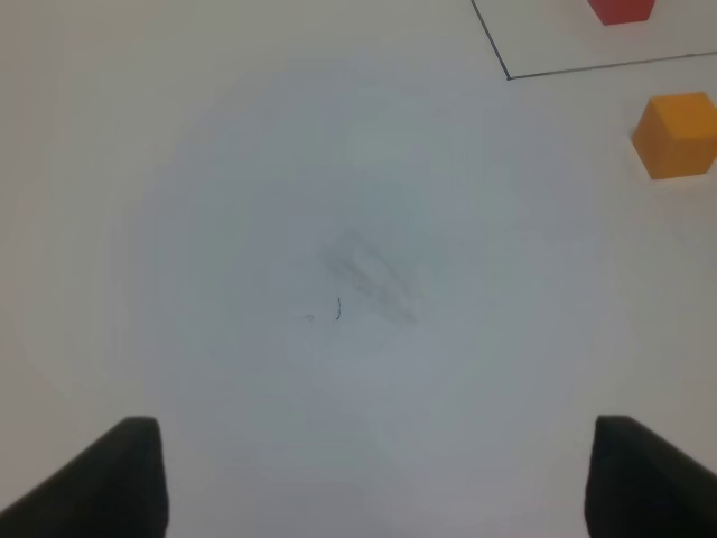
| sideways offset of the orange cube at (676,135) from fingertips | 7.8 in right |
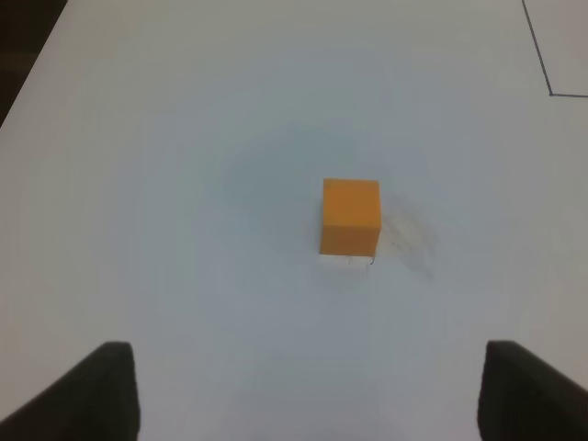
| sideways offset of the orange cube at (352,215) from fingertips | 1.3 in right |
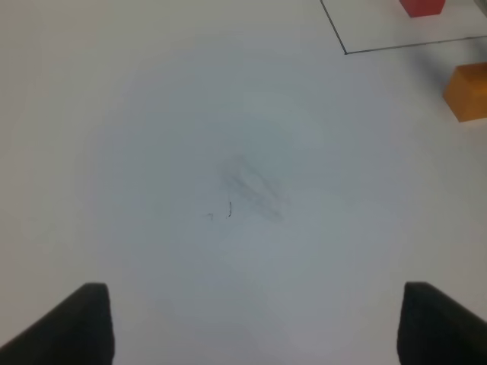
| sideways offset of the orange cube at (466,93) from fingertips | 8.2 in right |
